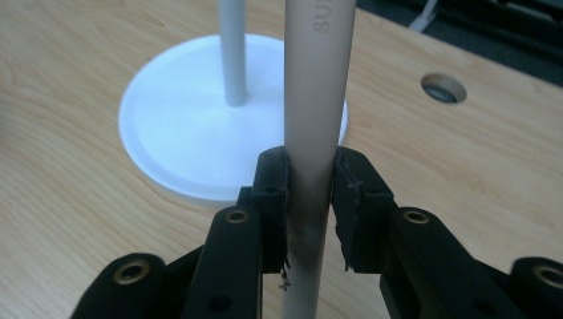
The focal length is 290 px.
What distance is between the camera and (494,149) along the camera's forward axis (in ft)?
0.90

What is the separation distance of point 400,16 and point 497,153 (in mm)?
1479

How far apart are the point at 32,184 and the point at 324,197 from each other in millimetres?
248

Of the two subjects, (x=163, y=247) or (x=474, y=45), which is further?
(x=474, y=45)

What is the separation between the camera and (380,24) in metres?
0.38

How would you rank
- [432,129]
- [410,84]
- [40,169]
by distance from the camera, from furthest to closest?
[410,84] → [432,129] → [40,169]

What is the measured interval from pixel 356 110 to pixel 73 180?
0.26 m

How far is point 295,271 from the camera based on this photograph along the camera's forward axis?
0.397 feet

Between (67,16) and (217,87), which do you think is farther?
(67,16)

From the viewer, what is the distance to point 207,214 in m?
0.22

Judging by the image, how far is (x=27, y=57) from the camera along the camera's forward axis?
12.08 inches

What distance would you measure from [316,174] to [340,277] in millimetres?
137

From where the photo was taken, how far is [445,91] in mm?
338

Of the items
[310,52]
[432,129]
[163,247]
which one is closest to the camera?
[310,52]

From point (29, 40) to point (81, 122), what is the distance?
15.4 centimetres

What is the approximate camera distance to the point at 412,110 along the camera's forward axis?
0.29 m

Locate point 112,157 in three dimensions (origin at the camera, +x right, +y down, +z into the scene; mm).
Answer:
(-144, -1, 244)

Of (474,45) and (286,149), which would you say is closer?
(286,149)

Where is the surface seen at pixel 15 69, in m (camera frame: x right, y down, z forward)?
(-0.274, -0.092, 0.296)

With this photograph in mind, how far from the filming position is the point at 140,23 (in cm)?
35.2

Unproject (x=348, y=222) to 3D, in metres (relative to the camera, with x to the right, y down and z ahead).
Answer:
(0.019, 0.018, 0.081)

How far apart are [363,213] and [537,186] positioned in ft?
0.89

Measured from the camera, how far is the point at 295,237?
10.7cm
